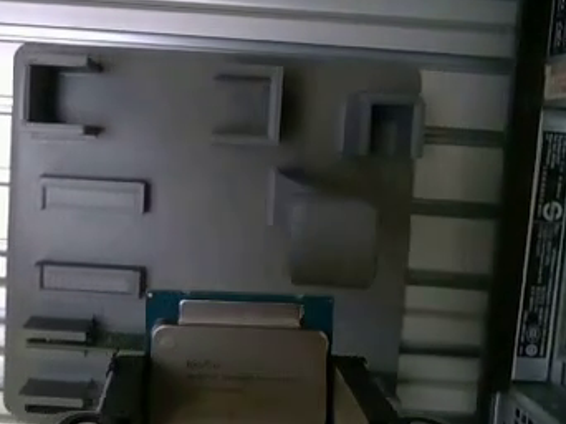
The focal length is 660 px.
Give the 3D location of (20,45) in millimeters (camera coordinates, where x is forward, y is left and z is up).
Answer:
(333, 141, 90)

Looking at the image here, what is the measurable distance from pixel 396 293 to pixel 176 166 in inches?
5.49

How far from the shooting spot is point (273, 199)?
13.99 inches

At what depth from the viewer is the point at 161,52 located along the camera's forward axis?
13.39 inches

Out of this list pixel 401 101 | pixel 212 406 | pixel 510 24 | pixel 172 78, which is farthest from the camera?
pixel 510 24

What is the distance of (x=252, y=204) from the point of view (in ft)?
1.168

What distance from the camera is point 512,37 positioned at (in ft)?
1.201

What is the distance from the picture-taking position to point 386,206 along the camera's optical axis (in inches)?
14.43

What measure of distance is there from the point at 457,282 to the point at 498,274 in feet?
0.075

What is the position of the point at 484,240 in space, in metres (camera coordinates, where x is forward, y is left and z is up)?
(0.380, -0.109, -0.015)

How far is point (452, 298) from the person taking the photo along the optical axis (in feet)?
1.254

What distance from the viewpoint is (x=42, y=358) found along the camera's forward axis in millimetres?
350

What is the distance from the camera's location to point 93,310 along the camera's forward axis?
352mm

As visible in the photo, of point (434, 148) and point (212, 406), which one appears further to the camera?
point (434, 148)

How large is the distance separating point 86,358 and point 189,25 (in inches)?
7.50

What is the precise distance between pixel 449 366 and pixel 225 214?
153 millimetres

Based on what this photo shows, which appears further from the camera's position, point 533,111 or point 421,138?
point 533,111

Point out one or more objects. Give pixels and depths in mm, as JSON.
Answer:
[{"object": "grey fixture plate", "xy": [202, 189], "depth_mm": 352}, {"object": "cpu", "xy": [239, 390], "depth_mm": 159}]
